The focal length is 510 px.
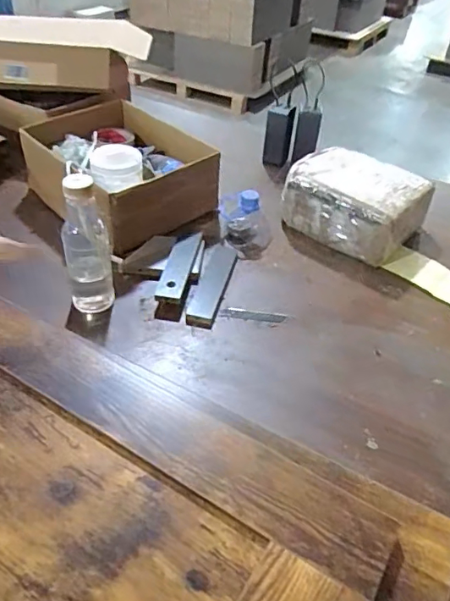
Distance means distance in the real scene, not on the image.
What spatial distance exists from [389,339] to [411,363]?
0.049 m

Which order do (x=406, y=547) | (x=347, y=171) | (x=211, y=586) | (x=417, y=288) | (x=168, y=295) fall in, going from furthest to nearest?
(x=347, y=171) → (x=417, y=288) → (x=168, y=295) → (x=406, y=547) → (x=211, y=586)

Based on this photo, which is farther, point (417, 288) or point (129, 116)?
point (129, 116)

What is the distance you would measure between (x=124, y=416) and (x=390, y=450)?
0.363m

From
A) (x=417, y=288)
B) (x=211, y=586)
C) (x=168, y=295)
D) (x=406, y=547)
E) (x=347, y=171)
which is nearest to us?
(x=211, y=586)

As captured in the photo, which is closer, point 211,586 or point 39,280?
point 211,586

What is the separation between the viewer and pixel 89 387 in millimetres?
434

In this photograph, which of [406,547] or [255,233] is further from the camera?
[255,233]

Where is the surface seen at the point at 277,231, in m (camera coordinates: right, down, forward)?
(0.095, -0.127, 0.943)

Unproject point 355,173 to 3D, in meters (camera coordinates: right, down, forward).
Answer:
(0.240, -0.234, 0.948)

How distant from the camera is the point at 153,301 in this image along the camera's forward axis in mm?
776

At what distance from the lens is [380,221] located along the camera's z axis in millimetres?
839

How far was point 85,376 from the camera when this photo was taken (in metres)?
0.442

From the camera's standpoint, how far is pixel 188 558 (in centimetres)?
34.1

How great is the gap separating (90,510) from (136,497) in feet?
0.106

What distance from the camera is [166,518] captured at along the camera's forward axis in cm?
36.1

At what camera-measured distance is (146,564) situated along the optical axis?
33.7cm

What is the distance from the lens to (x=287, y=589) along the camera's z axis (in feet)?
1.065

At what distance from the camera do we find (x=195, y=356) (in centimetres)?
72.2

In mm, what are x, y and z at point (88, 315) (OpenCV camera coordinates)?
(-204, 22, 764)

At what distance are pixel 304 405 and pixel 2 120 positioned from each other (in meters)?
0.858

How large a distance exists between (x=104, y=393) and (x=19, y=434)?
0.237ft

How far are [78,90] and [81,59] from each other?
2.38 inches
